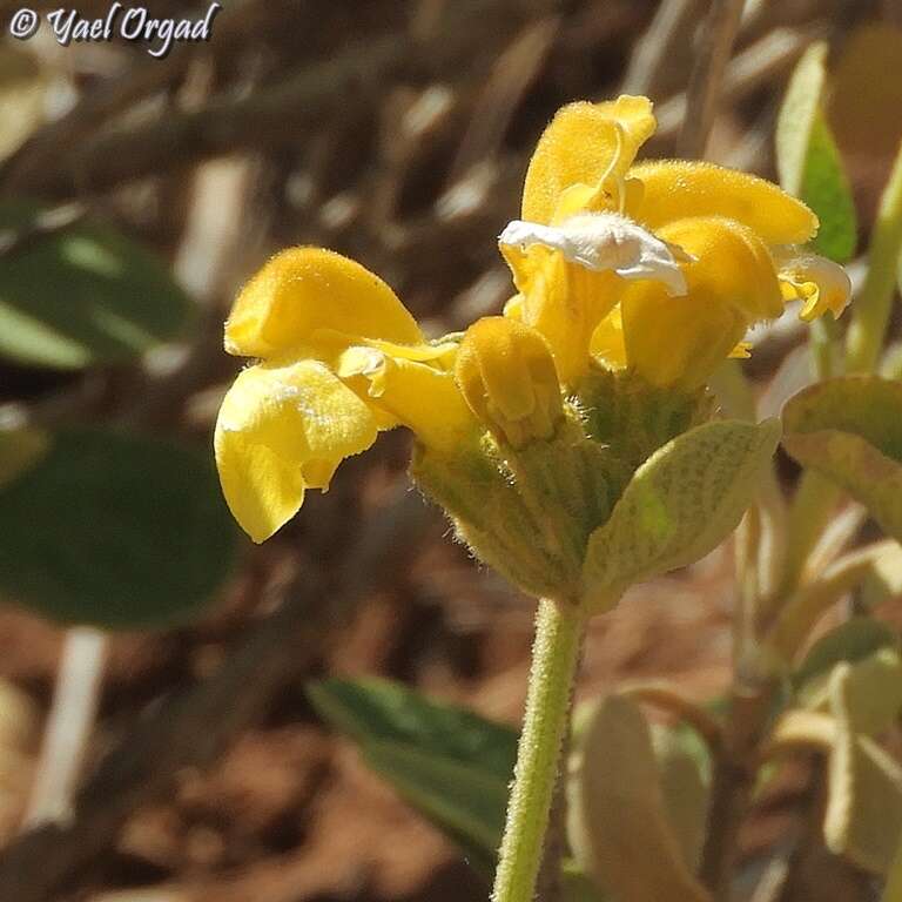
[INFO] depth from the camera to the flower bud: 21.8 cm
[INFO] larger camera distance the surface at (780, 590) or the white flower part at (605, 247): the surface at (780, 590)
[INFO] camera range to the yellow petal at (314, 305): 22.7 cm
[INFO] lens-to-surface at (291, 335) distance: 22.6 cm
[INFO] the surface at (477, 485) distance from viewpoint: 22.7 cm
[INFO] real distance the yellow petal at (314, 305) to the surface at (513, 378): 2.0 cm
